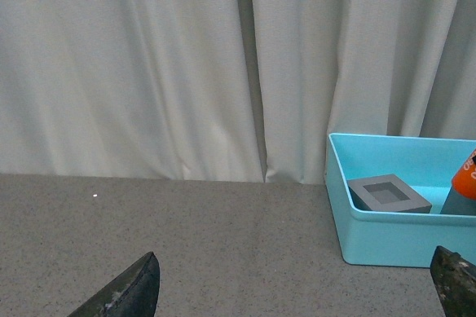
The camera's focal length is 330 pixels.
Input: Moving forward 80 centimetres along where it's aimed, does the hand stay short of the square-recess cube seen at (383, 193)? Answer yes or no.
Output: no
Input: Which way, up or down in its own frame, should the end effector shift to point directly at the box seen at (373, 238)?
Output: down
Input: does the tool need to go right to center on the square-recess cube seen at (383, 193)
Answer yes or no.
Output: yes
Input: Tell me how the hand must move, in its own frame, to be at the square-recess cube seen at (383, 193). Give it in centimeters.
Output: right: 17.5 centimetres, then down: 16.8 centimetres, then forward: 34.8 centimetres
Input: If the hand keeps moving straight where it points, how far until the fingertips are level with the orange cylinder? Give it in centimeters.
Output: 30.4 centimetres
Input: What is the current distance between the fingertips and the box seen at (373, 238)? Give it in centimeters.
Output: 35.3 centimetres
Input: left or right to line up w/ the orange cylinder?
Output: right
